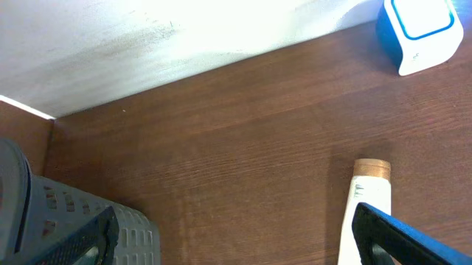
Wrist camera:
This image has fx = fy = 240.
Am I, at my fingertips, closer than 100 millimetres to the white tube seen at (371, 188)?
nope
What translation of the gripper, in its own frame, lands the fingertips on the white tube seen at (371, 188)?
188 millimetres right, 142 millimetres down and 194 millimetres forward
